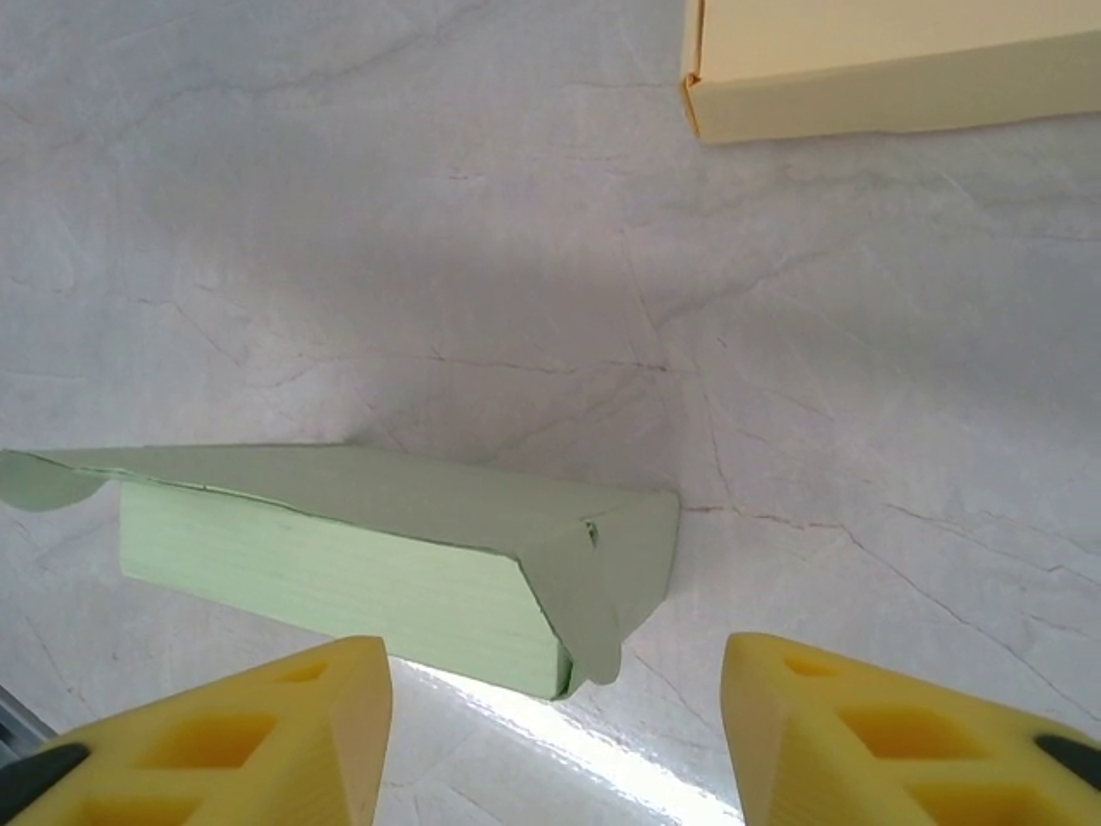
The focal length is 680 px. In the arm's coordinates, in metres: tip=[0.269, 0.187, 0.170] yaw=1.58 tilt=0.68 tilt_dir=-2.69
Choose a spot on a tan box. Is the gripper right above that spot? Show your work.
Tan box: pixel (775, 67)
Going straight down, the gripper lands at: (701, 573)
Offset right in the picture ≈ 0.036 m
Offset up in the picture ≈ 0.157 m
Picture right, in the arm's axes = (cos(yaw), sin(yaw)) = (cos(1.58), sin(1.58)) = (-0.009, 1.000)
Picture up, in the arm's axes = (-sin(yaw), cos(yaw)) = (-1.000, -0.009)
Move = offset right × picture right + offset up × picture up = 0.036 × (-0.009, 1.000) + 0.157 × (-1.000, -0.009) = (-0.157, 0.035) m
Goal = tip + move = (0.269, 0.187) + (-0.157, 0.035) = (0.112, 0.222) m
Distance to move = √((-0.157)² + 0.035²) = 0.161 m
Lined up (within 0.02 m)? 0.161 ≥ 0.02, so no
